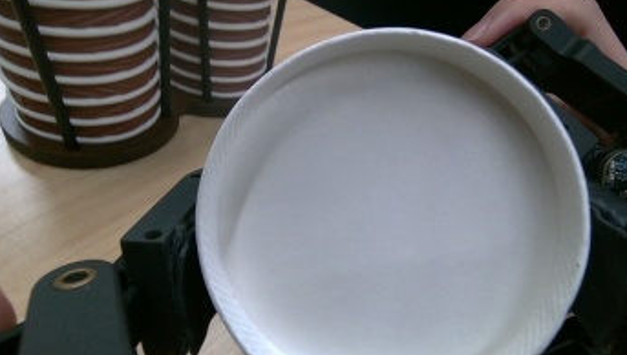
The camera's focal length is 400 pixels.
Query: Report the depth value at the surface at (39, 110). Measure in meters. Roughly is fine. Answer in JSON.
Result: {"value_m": 0.24}
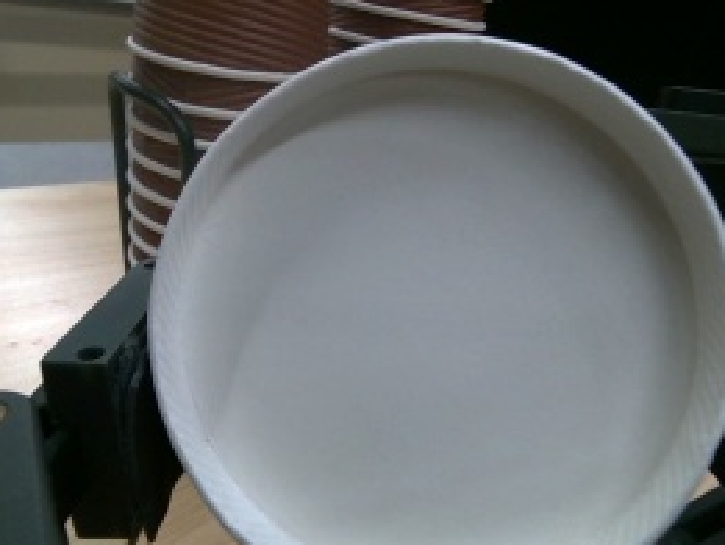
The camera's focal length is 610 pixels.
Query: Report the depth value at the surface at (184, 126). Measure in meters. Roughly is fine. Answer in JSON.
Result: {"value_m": 0.23}
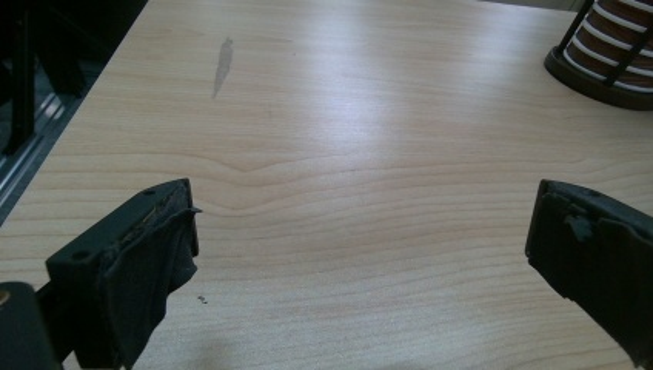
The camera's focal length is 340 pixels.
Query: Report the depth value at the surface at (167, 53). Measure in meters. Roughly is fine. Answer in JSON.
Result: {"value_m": 0.25}
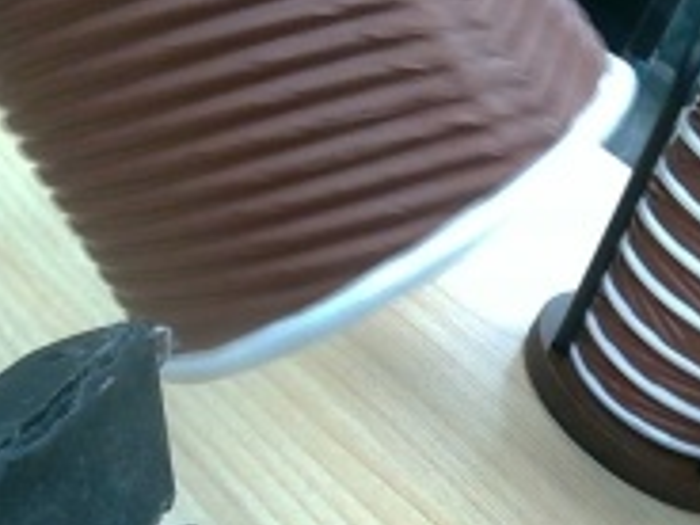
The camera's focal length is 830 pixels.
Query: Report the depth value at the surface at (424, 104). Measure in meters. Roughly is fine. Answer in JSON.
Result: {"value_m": 0.10}
